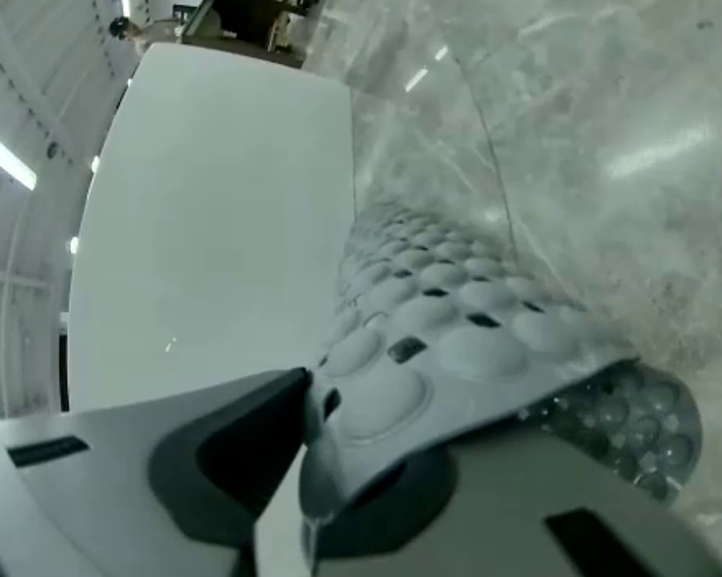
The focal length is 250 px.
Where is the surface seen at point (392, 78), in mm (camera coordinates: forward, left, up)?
(433, -89, 456)

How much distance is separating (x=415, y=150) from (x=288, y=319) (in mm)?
401

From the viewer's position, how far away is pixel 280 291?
0.474 meters

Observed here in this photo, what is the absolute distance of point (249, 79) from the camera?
0.436 m

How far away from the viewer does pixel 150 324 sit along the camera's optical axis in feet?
1.112

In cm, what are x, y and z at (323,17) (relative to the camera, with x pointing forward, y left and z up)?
(82.7, 13.2, 141.3)

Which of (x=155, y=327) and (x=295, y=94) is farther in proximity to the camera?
(x=295, y=94)

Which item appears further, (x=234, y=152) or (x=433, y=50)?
(x=234, y=152)

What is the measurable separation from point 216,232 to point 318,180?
26.2 centimetres

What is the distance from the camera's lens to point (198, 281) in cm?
38.7

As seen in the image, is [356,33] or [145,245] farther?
[356,33]

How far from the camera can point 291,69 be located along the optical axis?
501mm

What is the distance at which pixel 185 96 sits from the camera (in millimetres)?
354

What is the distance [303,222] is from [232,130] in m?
0.264

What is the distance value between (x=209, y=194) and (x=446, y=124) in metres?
0.445

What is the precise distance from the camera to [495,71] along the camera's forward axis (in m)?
0.245

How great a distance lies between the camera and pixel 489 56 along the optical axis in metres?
0.246
